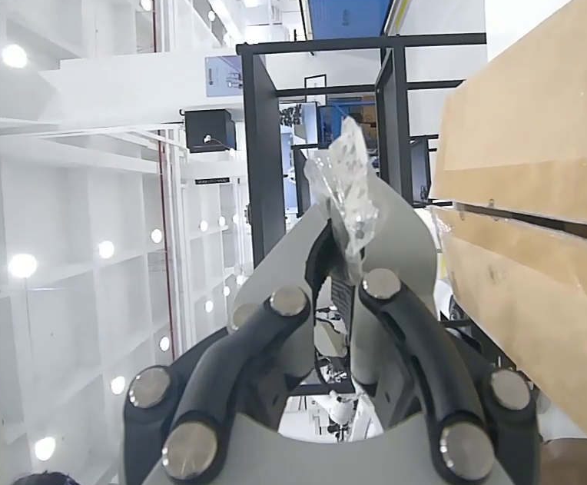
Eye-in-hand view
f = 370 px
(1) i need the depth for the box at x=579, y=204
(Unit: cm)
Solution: 15.6 cm
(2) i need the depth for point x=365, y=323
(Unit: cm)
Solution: 9.2 cm
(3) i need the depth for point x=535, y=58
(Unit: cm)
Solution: 19.0 cm
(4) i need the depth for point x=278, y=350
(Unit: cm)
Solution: 8.4 cm
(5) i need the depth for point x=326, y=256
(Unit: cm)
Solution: 11.2 cm
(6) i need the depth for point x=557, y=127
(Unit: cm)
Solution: 17.3 cm
